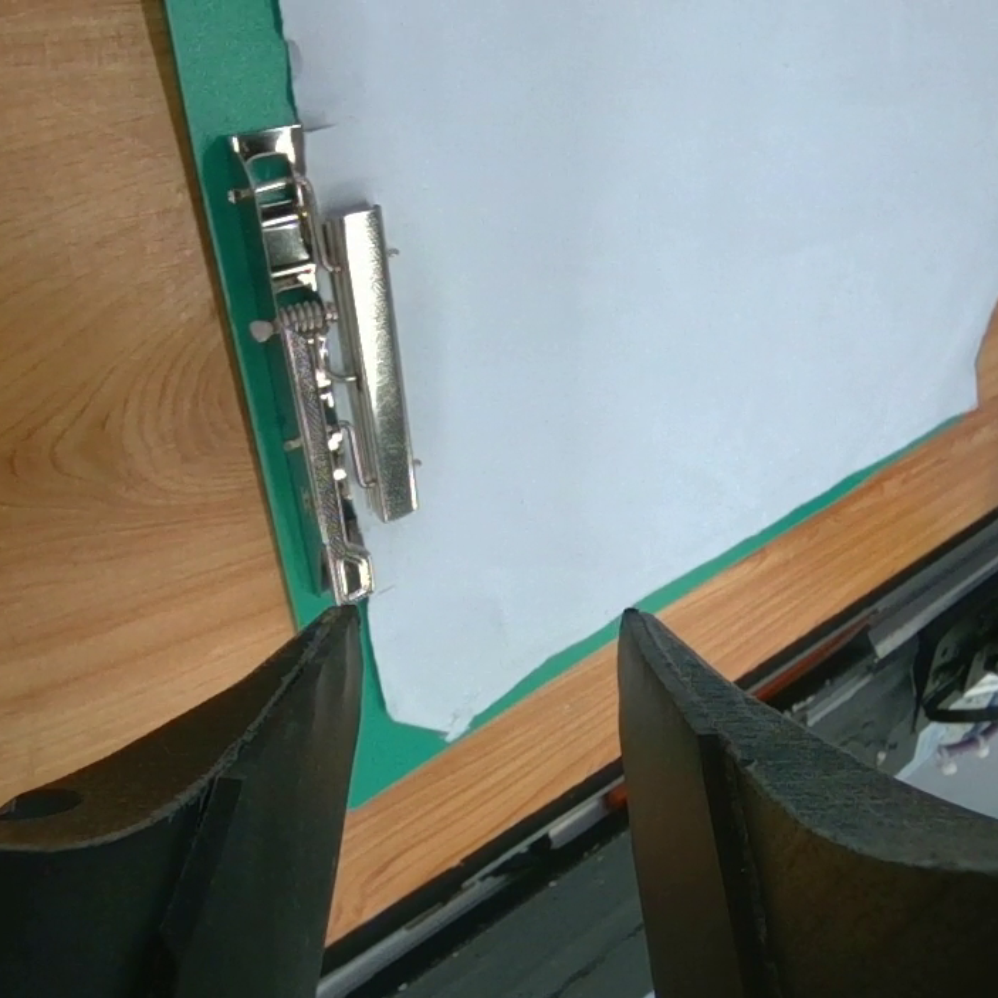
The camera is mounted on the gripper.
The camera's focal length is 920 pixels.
(1) In order to align with the metal clip at [325, 257], should the arm translate left or right? Tell me briefly.
Solution: Confirmed: left.
(2) In order to align with the blank white paper sheet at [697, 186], should the arm translate left or right? Tell me briefly.
Solution: Confirmed: right.
(3) The metal clip at [325, 257]: still ahead of the fingertips after they advance 4cm in the direction they face? Reply YES or NO.
Solution: YES.
(4) gripper pushed 7cm where it points... still short of the blank white paper sheet? Reply YES or NO.
Solution: YES.
